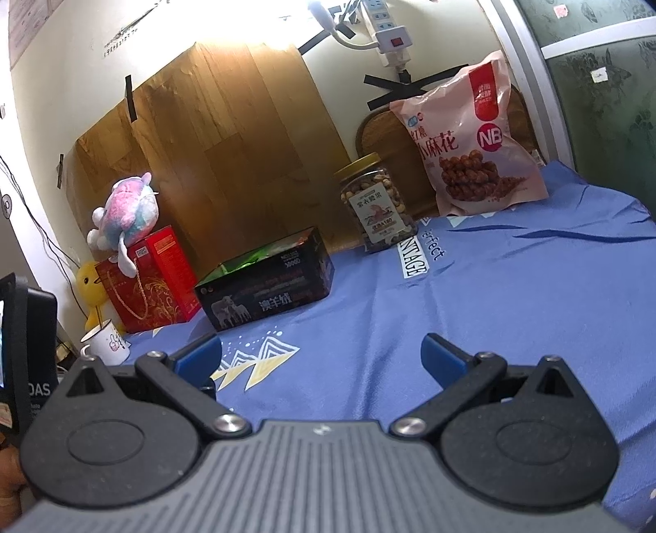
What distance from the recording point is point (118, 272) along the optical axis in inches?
22.61

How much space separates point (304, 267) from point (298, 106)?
1.049 feet

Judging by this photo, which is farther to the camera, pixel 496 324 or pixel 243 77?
pixel 243 77

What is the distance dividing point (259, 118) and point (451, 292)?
18.52 inches

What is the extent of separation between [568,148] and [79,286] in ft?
3.694

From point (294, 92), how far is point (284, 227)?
277mm

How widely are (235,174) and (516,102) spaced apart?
2.005 ft

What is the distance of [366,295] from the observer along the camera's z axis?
371 mm

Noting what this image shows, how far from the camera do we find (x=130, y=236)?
0.536 meters

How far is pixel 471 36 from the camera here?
44.0cm

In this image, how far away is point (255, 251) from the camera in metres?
0.554

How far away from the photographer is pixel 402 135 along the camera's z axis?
521 mm

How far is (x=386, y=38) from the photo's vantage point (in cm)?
41.5

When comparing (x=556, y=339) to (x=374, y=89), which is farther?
(x=374, y=89)

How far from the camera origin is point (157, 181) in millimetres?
618

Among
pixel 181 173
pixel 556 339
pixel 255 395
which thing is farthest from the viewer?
pixel 181 173

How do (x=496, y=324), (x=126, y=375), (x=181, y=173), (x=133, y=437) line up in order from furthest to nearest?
(x=181, y=173) → (x=496, y=324) → (x=126, y=375) → (x=133, y=437)

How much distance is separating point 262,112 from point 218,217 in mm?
244

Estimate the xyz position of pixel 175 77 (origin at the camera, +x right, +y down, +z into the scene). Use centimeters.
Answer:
(-31.1, -39.8, 51.5)

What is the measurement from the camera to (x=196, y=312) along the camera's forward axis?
24.88 inches

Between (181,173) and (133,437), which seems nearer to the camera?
(133,437)

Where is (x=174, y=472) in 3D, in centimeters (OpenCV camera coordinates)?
(-2.5, 3.6, 3.8)

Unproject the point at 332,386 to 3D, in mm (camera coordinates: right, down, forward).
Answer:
(11, 110, 256)
